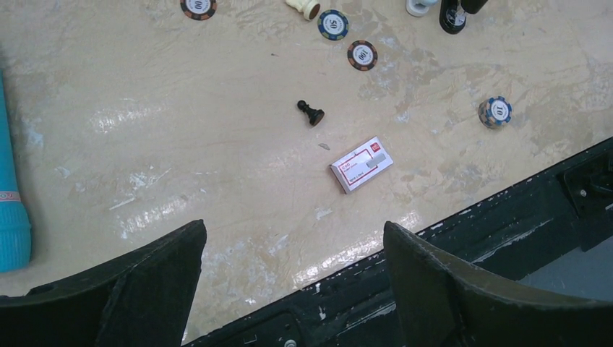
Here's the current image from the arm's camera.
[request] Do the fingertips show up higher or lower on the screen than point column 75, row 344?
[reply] In the image, the fingertips appear higher than point column 75, row 344.
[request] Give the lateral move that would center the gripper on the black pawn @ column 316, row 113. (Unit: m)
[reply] 0.014 m to the right, roughly.
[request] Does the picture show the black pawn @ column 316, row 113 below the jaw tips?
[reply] No.
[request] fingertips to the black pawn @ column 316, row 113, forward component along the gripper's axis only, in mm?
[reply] It's 208 mm.
